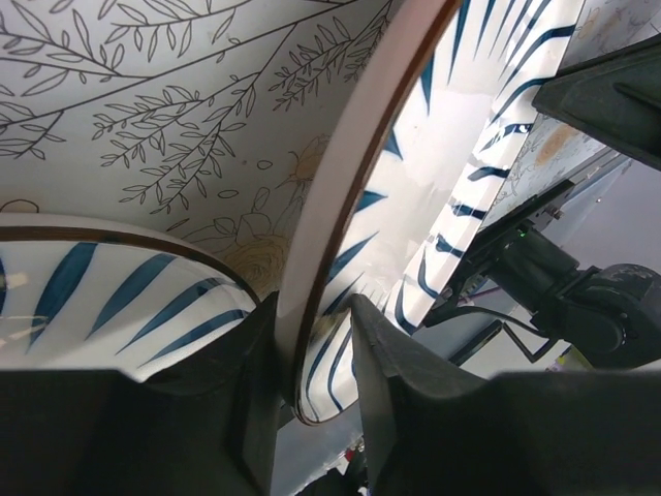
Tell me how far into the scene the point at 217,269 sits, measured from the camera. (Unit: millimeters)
The point at 217,269 sits about 122mm away.

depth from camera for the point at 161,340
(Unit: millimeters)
Depth: 150mm.

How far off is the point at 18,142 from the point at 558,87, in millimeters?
The distance is about 223mm.

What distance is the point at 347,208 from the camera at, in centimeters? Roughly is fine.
The depth is 8cm.

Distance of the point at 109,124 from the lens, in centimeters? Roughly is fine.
Roughly 10cm.

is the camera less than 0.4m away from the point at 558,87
Yes.

